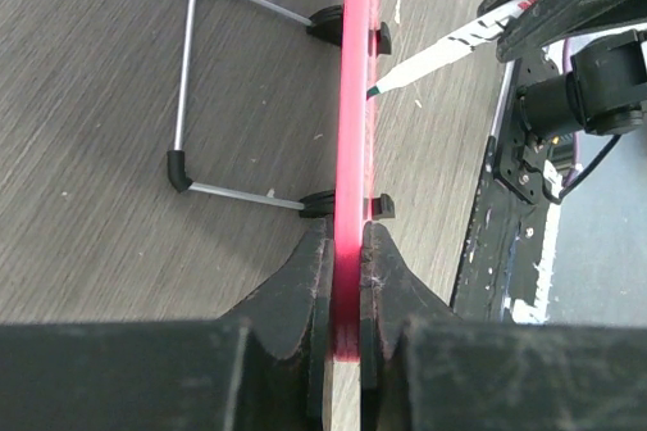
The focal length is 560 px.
Looking down the gripper's axis, the fingertips are behind the marker by four inches.
Relative to my fingers, the marker is on my right.
